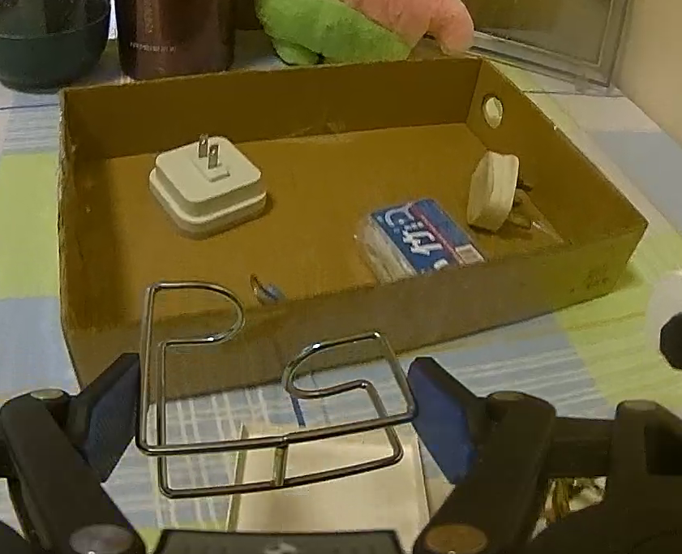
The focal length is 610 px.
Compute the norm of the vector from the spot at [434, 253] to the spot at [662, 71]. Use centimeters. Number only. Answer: 42.3
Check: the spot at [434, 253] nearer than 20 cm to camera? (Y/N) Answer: N
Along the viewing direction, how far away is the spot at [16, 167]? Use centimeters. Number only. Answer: 39.1
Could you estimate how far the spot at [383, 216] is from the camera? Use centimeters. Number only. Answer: 36.1
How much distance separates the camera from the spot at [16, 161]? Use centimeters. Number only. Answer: 39.6
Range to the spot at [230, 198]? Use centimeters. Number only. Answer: 36.8
